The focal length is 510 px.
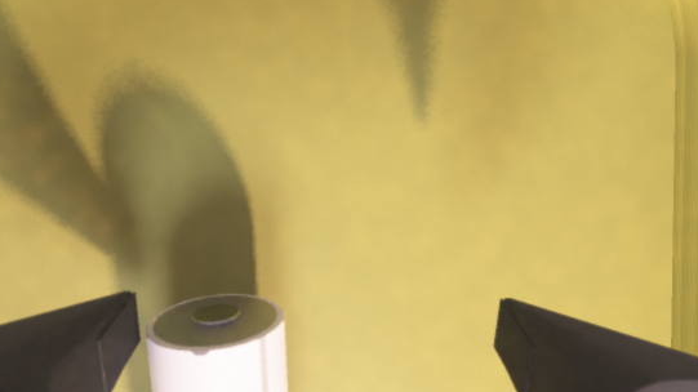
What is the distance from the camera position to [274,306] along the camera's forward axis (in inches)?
5.13

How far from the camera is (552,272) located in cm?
16.7

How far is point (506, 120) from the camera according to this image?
153 mm

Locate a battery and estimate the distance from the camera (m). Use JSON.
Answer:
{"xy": [219, 368], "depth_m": 0.108}

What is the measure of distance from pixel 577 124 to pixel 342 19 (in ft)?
0.262

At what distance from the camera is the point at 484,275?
6.32 inches

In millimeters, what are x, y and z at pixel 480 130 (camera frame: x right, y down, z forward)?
(39, -19, 152)

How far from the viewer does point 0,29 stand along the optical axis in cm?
11.5

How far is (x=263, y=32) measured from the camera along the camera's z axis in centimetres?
13.1

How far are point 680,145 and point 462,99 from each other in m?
0.078

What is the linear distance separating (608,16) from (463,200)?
70 millimetres

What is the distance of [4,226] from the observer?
12.2 centimetres

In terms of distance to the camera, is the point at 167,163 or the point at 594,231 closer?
the point at 167,163

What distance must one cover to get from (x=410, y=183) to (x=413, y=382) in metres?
0.064

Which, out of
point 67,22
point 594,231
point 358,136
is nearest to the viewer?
point 67,22

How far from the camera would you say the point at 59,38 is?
0.119m

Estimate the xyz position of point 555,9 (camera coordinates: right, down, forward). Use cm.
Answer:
(6.0, -5.4, 15.1)
